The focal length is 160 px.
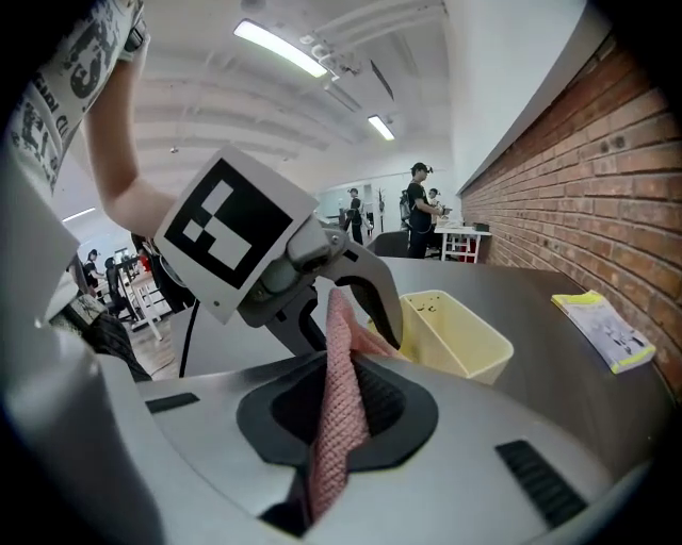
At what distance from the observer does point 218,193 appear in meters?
0.080

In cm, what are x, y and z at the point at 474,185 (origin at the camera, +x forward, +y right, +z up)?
(195.3, 208.4, 133.3)

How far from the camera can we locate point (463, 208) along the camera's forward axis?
10.636 feet

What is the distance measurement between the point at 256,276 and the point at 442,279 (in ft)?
1.746

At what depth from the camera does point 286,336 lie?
0.128 m

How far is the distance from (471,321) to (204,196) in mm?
259

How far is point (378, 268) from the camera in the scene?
136 millimetres

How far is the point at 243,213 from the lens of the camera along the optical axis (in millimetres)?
88

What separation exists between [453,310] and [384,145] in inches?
224.35

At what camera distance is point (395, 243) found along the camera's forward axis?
135.1 cm

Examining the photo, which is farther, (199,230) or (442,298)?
(442,298)

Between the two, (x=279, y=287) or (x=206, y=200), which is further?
(x=279, y=287)

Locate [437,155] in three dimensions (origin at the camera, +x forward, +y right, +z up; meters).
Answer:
(3.544, 2.615, 3.178)

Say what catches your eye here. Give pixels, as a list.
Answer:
- cloth [341, 352]
- brick wall [597, 161]

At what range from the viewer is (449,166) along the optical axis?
3478 millimetres

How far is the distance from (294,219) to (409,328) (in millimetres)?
173

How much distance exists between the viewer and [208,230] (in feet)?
0.272

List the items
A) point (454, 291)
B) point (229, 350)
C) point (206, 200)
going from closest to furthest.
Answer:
1. point (206, 200)
2. point (229, 350)
3. point (454, 291)
